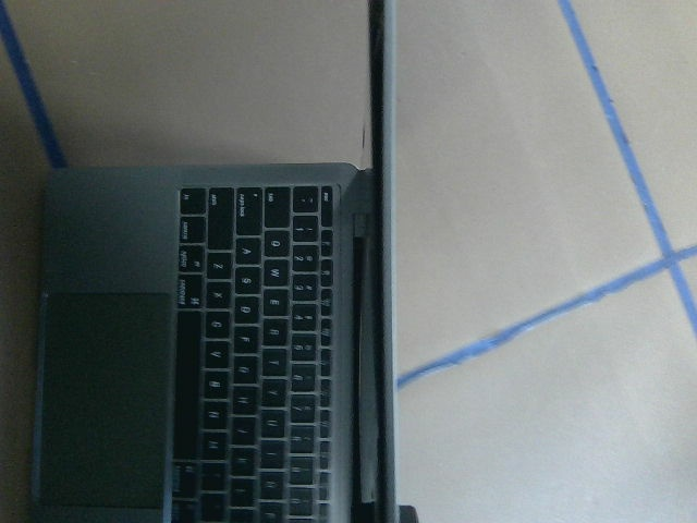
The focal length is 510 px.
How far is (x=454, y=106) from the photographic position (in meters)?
0.39

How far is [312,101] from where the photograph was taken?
371 mm

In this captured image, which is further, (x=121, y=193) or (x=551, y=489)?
(x=551, y=489)

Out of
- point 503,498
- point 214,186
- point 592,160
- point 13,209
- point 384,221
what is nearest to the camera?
point 384,221

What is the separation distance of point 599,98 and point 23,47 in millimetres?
427

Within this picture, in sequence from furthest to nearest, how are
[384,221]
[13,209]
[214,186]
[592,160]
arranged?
[592,160] → [13,209] → [214,186] → [384,221]

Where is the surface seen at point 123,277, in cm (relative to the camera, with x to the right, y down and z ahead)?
(-13.3, 0.8, 29.9)

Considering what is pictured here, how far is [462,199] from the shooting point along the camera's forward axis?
0.38 meters

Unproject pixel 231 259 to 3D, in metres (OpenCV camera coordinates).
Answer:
(-0.067, -0.003, 0.290)

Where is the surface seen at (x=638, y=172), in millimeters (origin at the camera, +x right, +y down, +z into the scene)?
(230, -73, 401)

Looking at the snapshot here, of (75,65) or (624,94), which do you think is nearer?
(75,65)

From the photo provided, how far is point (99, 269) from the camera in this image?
302mm

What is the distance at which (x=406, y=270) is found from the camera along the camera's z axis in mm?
371

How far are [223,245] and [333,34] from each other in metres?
0.19

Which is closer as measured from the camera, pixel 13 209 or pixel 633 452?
pixel 13 209

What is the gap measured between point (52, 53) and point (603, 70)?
41.2 centimetres

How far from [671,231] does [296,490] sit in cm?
34.4

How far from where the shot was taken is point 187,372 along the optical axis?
289 millimetres

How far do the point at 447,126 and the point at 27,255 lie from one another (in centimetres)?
30.9

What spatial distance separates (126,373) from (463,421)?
23.0 cm

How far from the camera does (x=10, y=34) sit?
347 mm

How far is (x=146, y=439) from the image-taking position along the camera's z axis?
0.29 metres

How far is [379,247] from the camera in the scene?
130 mm
